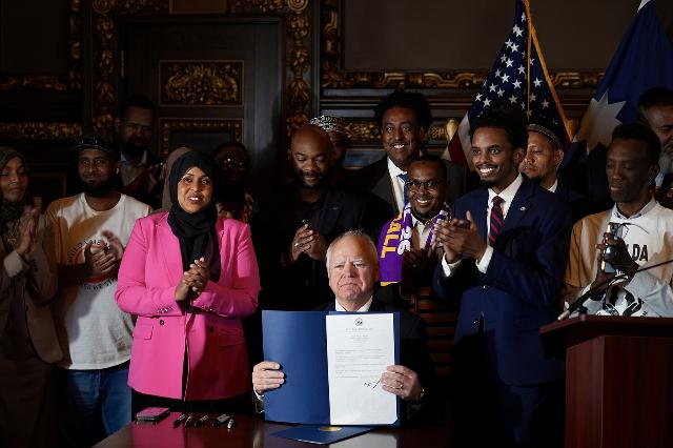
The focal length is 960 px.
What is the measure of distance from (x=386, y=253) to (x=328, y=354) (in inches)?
49.5

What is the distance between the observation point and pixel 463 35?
677cm

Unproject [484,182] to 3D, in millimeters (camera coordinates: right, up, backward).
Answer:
(609, 171, -3941)

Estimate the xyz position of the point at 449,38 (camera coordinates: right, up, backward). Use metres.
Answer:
(0.80, 1.32, -6.78)

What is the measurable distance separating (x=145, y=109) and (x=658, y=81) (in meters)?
2.92

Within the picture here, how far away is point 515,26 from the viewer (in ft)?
18.4

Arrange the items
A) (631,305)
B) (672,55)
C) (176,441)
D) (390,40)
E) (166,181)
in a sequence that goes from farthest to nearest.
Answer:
(390,40)
(672,55)
(166,181)
(631,305)
(176,441)

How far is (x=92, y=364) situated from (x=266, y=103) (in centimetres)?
295

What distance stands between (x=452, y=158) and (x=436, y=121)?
3.50 feet

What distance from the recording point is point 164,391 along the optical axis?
3.86 meters

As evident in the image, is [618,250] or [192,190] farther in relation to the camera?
[192,190]

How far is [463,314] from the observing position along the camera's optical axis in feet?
12.8

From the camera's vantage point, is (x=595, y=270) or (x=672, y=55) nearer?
(x=595, y=270)

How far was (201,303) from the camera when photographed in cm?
381

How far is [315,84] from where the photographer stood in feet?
22.3

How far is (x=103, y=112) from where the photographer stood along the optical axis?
6.91m

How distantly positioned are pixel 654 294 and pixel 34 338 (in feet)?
9.14

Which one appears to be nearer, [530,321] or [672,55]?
[530,321]

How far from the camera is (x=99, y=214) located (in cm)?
465

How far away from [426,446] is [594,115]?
10.1 ft

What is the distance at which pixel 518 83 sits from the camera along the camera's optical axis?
555 centimetres

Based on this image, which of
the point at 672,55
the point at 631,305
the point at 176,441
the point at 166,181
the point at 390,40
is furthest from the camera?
the point at 390,40

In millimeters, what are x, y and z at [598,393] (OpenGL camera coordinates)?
(692, -448, -2523)
